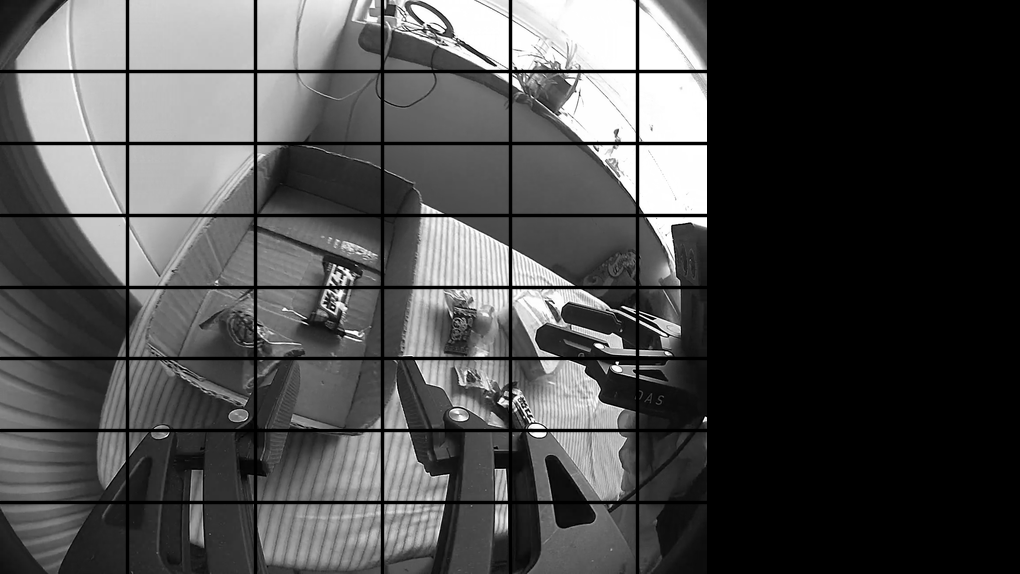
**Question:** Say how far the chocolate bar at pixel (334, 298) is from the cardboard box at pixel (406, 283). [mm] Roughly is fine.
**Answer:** 64 mm

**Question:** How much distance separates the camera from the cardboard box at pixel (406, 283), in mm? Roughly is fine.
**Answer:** 229 mm

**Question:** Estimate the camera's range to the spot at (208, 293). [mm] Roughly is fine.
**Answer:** 227 mm

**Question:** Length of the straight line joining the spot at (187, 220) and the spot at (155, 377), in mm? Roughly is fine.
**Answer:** 170 mm

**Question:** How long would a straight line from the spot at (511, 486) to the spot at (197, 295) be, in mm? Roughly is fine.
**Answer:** 243 mm

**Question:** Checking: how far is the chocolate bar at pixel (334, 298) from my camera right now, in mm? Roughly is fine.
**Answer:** 236 mm

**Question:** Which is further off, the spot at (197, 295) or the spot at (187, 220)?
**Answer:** The spot at (187, 220)

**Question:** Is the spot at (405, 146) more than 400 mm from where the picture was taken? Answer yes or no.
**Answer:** Yes

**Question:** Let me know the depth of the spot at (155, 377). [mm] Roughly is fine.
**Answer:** 186 mm

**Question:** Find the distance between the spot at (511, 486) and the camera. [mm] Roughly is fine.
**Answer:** 53 mm

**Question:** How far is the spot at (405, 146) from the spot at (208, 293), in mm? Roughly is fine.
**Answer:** 631 mm

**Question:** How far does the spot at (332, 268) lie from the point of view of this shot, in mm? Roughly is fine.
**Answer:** 254 mm

